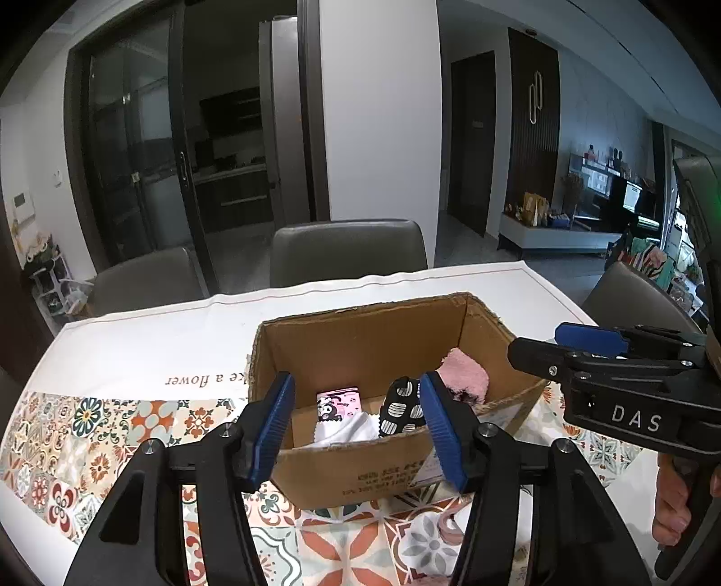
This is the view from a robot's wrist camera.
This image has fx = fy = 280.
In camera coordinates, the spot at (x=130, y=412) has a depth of 12 in.
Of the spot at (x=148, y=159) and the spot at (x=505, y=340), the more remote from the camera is the spot at (x=148, y=159).
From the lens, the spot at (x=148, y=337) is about 18 in away.
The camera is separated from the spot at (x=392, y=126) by 44 in.
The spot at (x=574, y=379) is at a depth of 3 in.
